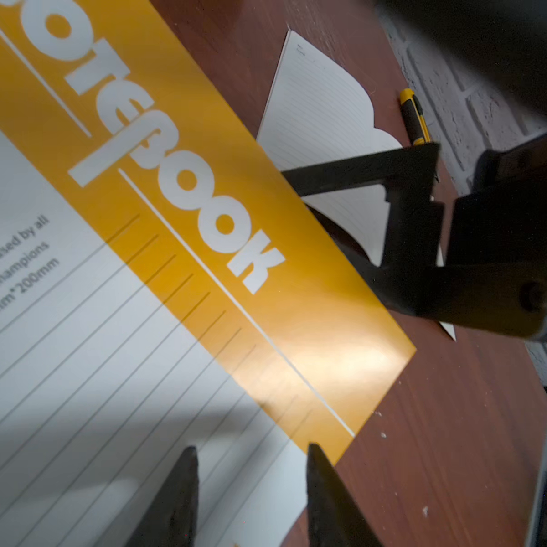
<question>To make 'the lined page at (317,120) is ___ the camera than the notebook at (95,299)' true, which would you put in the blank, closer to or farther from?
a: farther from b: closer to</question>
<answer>a</answer>
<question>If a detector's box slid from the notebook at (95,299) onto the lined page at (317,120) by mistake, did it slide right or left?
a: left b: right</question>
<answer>b</answer>
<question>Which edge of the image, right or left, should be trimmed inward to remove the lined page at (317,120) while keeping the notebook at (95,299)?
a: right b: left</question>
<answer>a</answer>
